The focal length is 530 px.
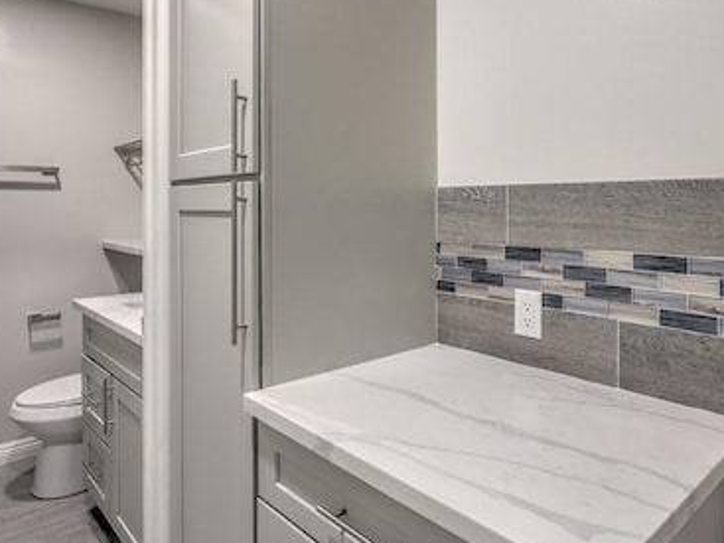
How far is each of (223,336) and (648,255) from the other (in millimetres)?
1012

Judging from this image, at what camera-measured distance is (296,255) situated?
129 cm

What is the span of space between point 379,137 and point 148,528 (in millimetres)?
1363

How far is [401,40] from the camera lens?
1531mm

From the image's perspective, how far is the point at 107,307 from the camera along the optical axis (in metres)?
2.33

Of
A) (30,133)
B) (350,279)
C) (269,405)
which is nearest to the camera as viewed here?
(269,405)

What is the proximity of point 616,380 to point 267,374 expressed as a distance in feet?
2.69

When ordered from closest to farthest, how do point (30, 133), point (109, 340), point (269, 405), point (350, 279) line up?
point (269, 405) → point (350, 279) → point (109, 340) → point (30, 133)

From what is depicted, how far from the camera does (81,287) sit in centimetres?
294

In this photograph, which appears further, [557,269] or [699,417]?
[557,269]

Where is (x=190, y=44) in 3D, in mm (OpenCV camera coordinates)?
(-484, -636, 1434)

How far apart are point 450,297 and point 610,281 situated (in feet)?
1.49

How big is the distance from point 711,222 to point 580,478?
25.0 inches

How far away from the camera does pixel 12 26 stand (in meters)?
2.62

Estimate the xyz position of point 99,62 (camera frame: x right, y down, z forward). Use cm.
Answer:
(-154, -122, 295)

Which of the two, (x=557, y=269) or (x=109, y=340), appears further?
(x=109, y=340)

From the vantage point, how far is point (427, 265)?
5.39 ft

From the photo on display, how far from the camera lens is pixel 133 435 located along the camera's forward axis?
5.92 ft

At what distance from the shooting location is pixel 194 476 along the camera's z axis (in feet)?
4.86

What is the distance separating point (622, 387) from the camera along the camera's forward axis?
51.8 inches

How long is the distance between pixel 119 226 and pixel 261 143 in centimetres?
224

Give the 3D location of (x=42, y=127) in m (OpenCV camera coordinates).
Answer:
(-1.76, -0.79, 2.76)
